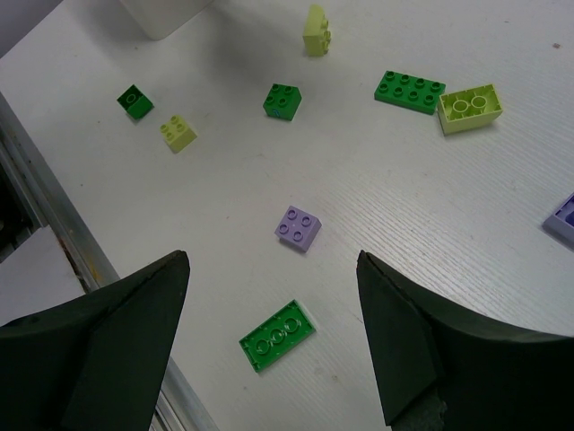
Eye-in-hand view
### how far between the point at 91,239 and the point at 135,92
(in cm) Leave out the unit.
20.1

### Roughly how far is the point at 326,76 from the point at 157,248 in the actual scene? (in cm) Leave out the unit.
27.4

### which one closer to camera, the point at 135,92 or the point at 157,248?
point at 157,248

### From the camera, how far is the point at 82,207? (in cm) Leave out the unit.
44.3

